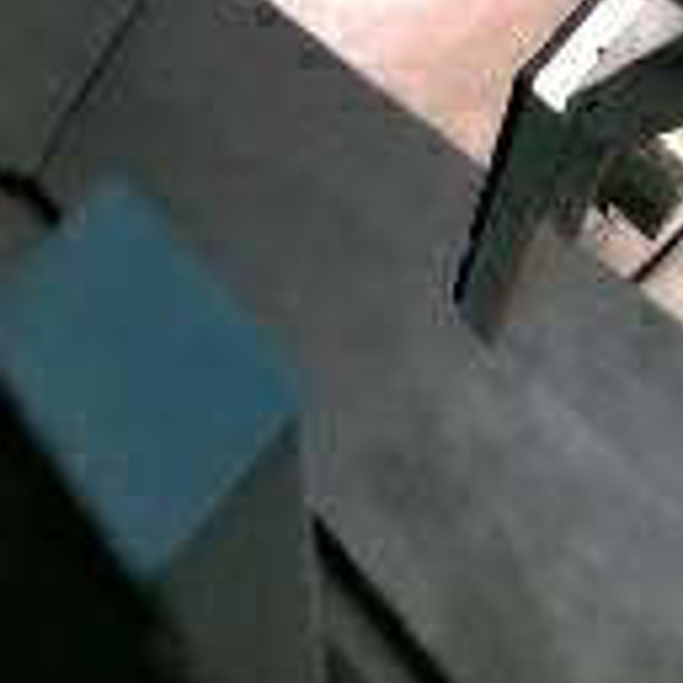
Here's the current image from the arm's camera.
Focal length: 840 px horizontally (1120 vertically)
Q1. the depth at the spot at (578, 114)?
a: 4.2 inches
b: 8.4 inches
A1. a

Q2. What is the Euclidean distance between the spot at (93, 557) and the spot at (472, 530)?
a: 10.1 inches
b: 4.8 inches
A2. a

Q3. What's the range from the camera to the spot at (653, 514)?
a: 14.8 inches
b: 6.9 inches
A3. a

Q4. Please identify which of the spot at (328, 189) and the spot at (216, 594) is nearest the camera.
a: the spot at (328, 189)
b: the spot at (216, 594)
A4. b

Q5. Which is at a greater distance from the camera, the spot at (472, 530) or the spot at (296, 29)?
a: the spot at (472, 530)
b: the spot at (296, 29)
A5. b

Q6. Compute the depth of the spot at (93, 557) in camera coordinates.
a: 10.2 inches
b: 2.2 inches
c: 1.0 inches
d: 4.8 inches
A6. d

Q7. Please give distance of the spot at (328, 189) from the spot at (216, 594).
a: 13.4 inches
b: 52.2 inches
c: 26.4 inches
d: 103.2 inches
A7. a

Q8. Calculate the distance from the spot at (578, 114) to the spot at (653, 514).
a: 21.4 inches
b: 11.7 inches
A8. b

